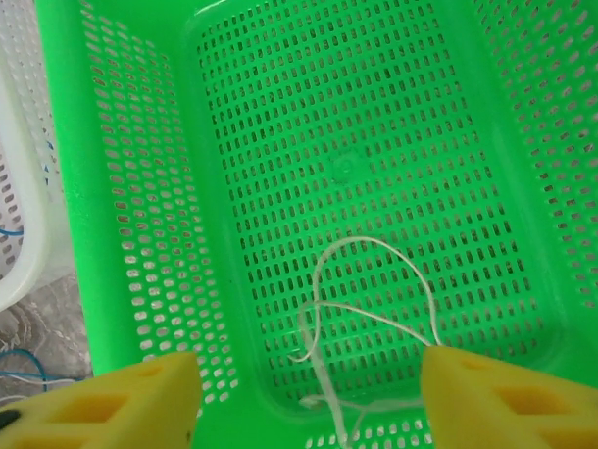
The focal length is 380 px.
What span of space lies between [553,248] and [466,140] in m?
0.080

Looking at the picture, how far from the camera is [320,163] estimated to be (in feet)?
0.847

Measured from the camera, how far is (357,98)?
254 mm

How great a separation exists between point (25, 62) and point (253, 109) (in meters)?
0.157

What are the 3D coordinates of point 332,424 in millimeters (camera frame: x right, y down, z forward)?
(21, 123, 234)

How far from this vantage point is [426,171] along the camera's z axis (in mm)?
239

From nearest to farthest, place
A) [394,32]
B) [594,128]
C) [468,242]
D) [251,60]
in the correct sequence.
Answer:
[594,128]
[468,242]
[394,32]
[251,60]

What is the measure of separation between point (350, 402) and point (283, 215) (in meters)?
0.127

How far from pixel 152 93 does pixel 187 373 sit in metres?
0.212

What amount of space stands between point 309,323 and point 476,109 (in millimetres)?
171

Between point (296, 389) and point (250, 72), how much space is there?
0.725 ft

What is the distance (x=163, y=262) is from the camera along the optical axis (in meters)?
0.216

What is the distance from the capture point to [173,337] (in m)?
0.207

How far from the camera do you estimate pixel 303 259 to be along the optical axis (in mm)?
254

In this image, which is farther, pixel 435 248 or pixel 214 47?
pixel 214 47

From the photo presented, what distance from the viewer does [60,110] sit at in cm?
19.6

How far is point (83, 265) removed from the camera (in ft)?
0.598

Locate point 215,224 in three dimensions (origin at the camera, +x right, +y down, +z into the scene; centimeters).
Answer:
(-5.8, 0.0, 26.5)

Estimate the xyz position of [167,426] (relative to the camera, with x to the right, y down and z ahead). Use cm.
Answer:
(-2.6, 4.0, 7.5)

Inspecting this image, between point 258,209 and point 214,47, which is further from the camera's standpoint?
point 214,47

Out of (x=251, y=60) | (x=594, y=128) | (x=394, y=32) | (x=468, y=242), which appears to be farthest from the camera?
(x=251, y=60)

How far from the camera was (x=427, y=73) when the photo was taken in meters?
0.244

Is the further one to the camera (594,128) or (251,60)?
(251,60)
